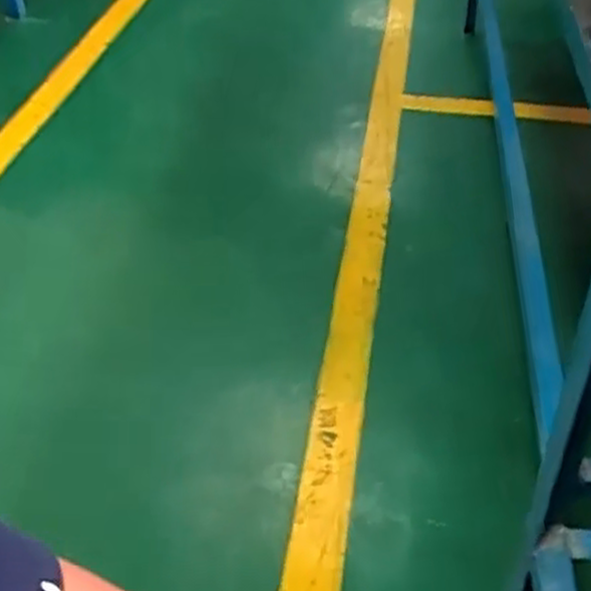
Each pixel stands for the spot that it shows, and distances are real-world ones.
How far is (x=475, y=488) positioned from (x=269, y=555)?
0.386 meters

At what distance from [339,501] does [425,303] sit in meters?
0.642

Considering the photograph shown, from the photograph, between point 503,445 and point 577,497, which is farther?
point 503,445

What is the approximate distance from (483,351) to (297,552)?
2.257 feet

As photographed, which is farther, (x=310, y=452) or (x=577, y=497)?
(x=310, y=452)

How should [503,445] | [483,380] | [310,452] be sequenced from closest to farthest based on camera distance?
1. [310,452]
2. [503,445]
3. [483,380]

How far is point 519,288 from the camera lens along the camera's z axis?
68.46 inches

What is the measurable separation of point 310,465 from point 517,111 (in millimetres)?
1210

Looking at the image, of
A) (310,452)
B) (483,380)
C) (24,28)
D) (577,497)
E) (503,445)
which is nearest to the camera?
(577,497)

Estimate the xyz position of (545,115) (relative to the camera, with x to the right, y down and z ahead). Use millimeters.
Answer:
(647, -465, 2019)

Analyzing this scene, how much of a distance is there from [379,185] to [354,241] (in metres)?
0.233

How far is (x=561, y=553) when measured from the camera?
900 mm

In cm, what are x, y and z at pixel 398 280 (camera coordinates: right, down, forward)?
(24.3, -3.5, 186.6)

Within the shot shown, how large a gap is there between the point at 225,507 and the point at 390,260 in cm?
76.0

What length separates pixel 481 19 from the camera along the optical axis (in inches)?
90.32

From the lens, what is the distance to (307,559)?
120.1cm

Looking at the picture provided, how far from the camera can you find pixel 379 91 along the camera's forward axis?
2.220 meters

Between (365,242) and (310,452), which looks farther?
(365,242)

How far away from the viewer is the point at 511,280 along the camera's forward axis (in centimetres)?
176.5

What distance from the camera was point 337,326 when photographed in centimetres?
157.8

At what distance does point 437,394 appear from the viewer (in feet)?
5.405

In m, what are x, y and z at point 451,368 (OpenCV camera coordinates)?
(0.333, 0.157, 1.698)

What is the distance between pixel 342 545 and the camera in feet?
3.921
